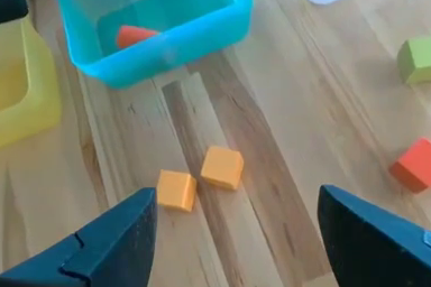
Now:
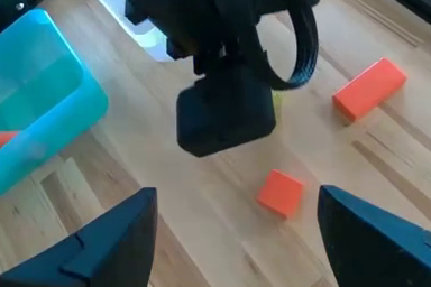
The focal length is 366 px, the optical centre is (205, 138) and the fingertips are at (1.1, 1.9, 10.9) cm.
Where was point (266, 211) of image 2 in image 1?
[394, 179]
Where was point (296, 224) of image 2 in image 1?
[423, 199]
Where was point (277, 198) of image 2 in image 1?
[421, 167]
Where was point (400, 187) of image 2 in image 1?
out of view
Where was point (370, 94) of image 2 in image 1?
out of view
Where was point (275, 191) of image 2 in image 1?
[420, 159]
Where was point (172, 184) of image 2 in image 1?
[298, 126]
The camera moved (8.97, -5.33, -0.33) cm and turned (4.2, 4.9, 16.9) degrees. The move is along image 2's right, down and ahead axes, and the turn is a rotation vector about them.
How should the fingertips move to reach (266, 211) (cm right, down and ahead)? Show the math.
In image 1: (394, 179)
Lens distortion: small
Corrected for the turn = (394, 179) rotated by (-4.2, -4.9, -16.9) degrees = (365, 153)
Shift in x = 365 - 266 = 99 px
Pixels from centre = 365 - 205 = 160 px
Depth = (focal length · move right - pixels from centre · move ahead) / shift = (366 · 8.97 - 160 · (-0.33)) / 99 = (3283.02 - (-52.8)) / 99 = 3335.82 / 99 = 33.7 cm
Right of the camera = (x - centre x) · depth / focal length = (266 - 205) · 33.7 / 366 = 5.6 cm
Down from the camera = (y - centre y) · depth / focal length = (211 - 138) · 33.7 / 366 = 6.7 cm
From the fingertips = (right, down, depth) - fingertips = (5.6, 6.7, 33.7) - (1.1, 1.9, 10.9) = (4.5, 4.8, 22.8) cm
Is that point where the fingertips would close? no
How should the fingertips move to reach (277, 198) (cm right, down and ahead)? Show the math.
In image 1: (421, 167)
Lens distortion: small
Corrected for the turn = (421, 167) rotated by (-4.2, -4.9, -16.9) degrees = (384, 135)
Shift in x = 384 - 277 = 107 px
Pixels from centre = 384 - 205 = 179 px
Depth = (focal length · move right - pixels from centre · move ahead) / shift = (366 · 8.97 - 179 · (-0.33)) / 107 = (3283.02 - (-59.07)) / 107 = 3342.09 / 107 = 31.2 cm
Right of the camera = (x - centre x) · depth / focal length = (277 - 205) · 31.2 / 366 = 6.1 cm
Down from the camera = (y - centre y) · depth / focal length = (198 - 138) · 31.2 / 366 = 5.1 cm
From the fingertips = (right, down, depth) - fingertips = (6.1, 5.1, 31.2) - (1.1, 1.9, 10.9) = (5.0, 3.2, 20.3) cm
Is that point where the fingertips would close? no
